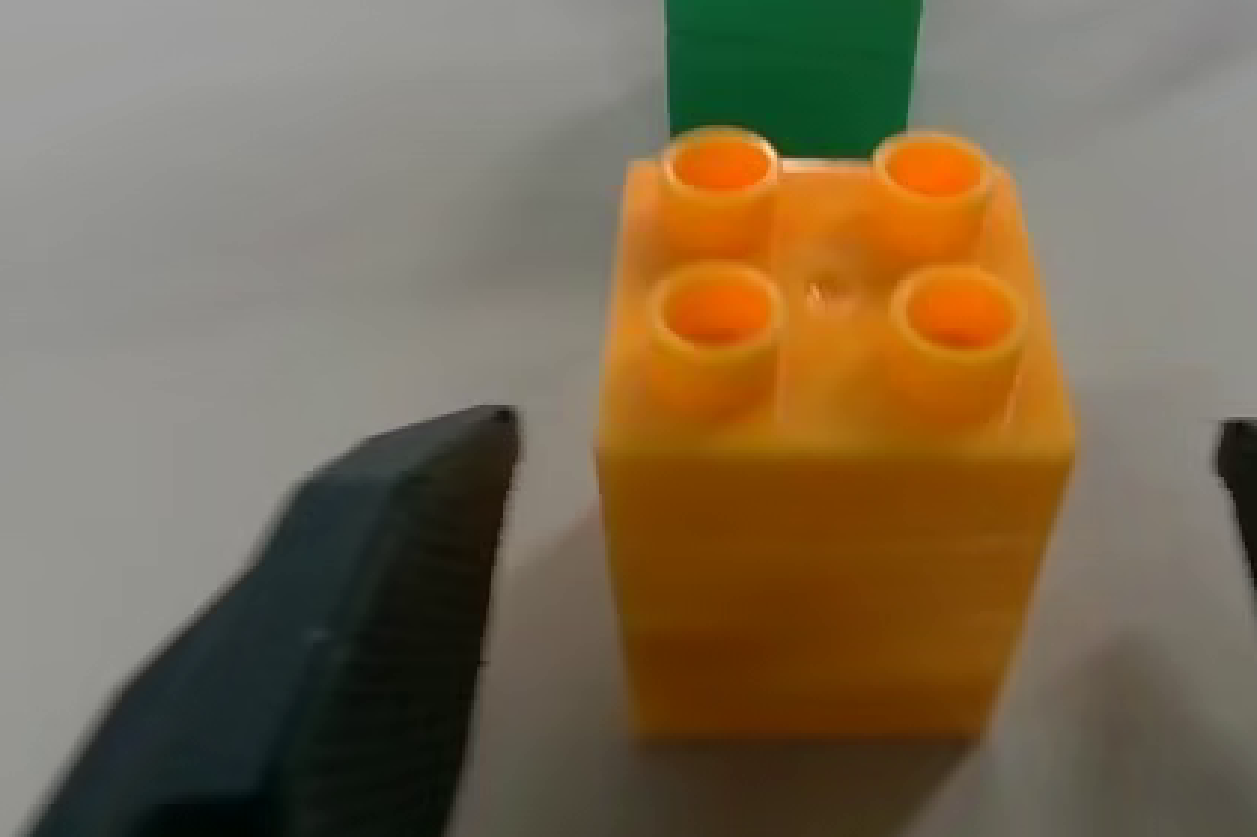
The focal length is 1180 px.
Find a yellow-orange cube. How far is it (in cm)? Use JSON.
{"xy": [838, 418], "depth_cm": 8.0}
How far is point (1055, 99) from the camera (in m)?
0.18
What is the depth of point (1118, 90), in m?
0.18
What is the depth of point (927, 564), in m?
0.09
